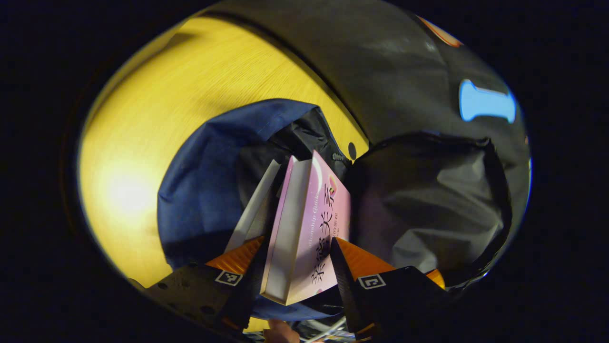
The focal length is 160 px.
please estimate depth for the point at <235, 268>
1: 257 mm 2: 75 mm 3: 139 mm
2
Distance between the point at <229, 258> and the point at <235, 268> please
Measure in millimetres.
15 mm
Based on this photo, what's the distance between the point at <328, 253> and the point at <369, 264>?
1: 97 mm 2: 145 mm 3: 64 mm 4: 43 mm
3
